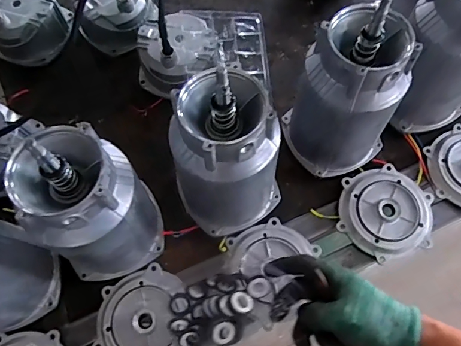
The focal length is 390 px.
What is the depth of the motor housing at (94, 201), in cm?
44.4
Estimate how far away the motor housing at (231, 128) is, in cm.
46.5
